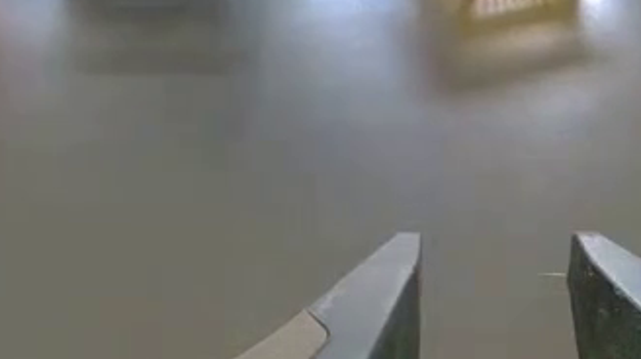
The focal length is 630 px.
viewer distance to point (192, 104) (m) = 0.359
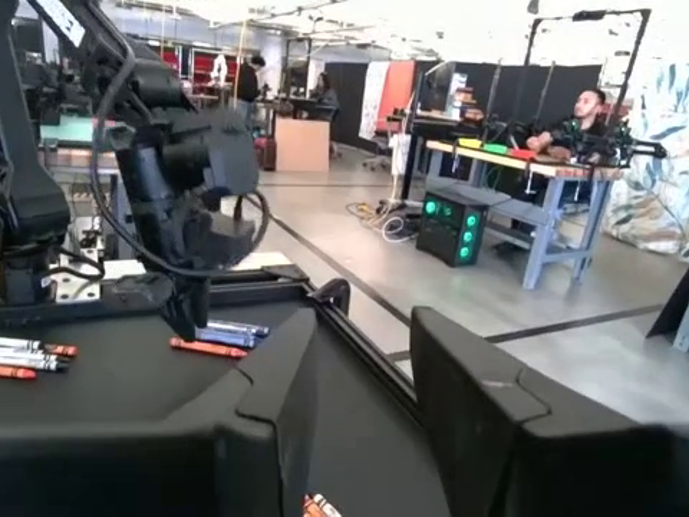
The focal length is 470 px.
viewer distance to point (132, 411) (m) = 0.418
